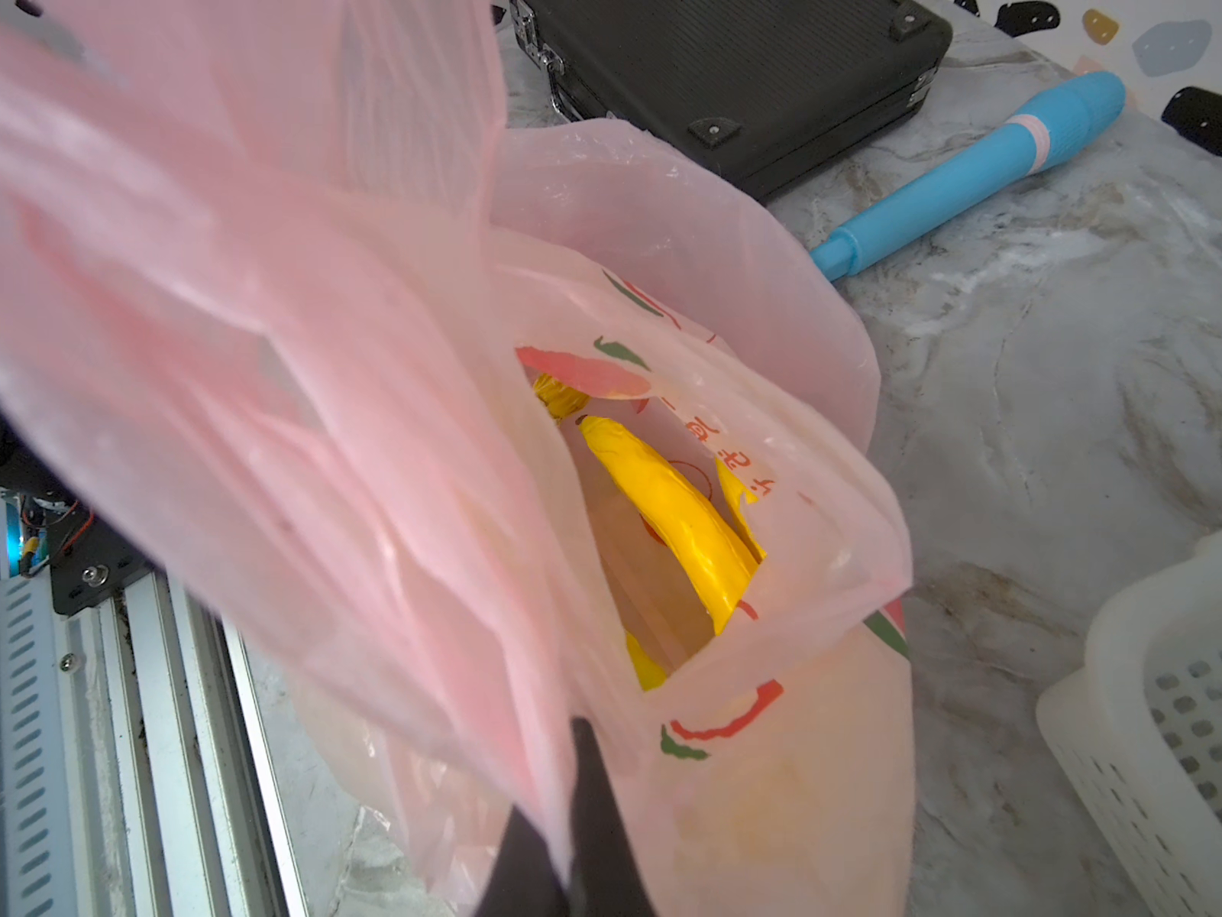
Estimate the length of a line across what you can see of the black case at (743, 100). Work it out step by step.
Physical size: about 27.9 cm
Edges: (552, 100), (922, 100)
Apparent size = 922 - 552 = 370 px
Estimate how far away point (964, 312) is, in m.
0.327
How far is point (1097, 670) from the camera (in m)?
0.163
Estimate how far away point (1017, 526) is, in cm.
27.7
